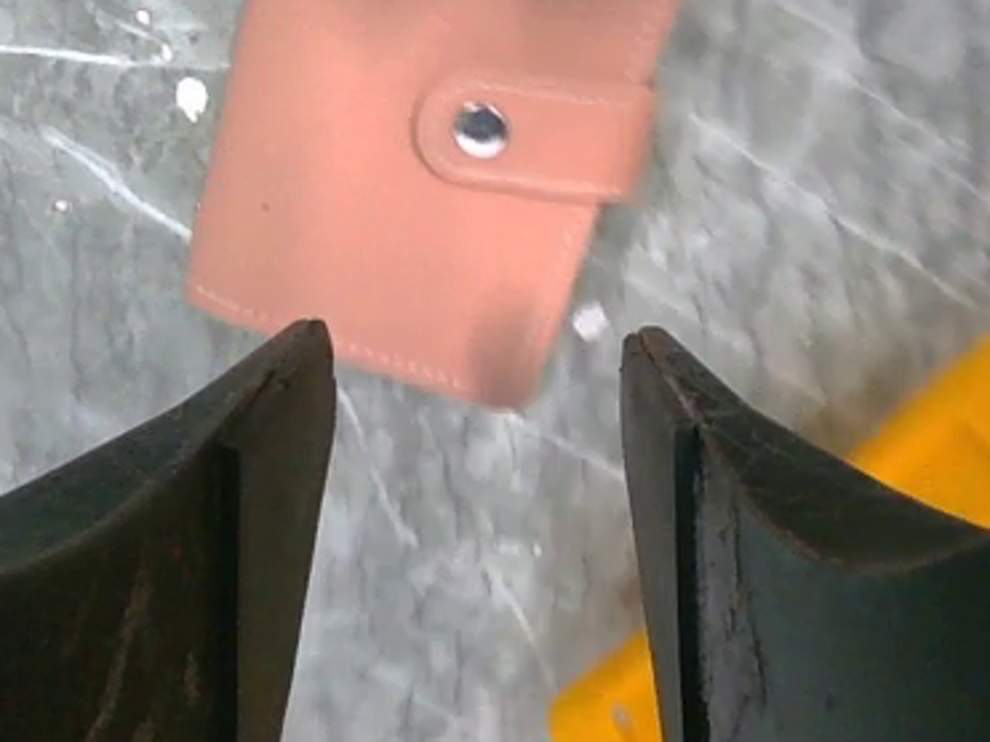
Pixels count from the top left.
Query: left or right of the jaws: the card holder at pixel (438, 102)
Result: Left.
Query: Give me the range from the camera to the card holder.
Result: 18.8 cm.
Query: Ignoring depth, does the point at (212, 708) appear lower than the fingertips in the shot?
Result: Yes.
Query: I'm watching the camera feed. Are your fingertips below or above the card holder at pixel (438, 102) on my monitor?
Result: Below.
